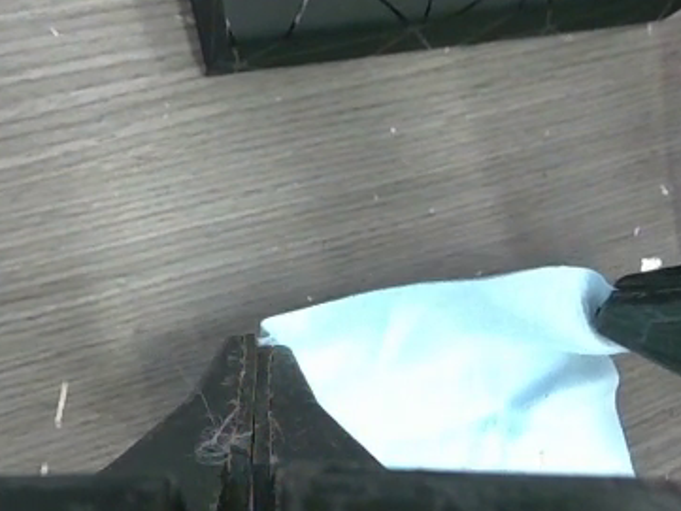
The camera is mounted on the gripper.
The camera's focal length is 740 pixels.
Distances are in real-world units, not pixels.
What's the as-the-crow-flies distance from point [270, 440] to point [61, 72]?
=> 12.9 cm.
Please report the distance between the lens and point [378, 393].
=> 19.3 cm.
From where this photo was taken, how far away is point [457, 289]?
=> 19.8 cm.
